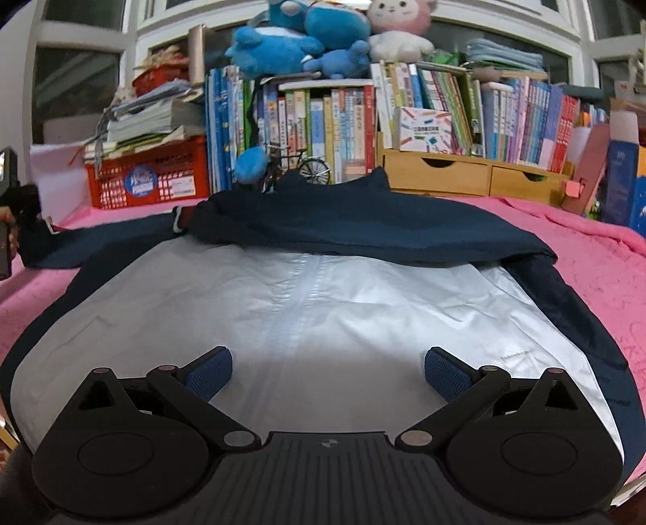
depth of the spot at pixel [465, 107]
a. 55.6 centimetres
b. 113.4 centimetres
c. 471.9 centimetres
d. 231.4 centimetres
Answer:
a
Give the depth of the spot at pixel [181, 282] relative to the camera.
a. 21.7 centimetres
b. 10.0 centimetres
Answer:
a
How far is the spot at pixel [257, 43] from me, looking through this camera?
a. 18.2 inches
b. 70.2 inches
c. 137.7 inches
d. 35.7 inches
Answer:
a
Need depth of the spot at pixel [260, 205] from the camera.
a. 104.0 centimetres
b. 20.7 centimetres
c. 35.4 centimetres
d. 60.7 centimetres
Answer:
c
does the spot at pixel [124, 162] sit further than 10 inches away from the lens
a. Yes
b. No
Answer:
a
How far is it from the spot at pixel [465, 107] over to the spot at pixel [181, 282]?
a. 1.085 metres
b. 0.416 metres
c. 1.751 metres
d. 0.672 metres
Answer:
d
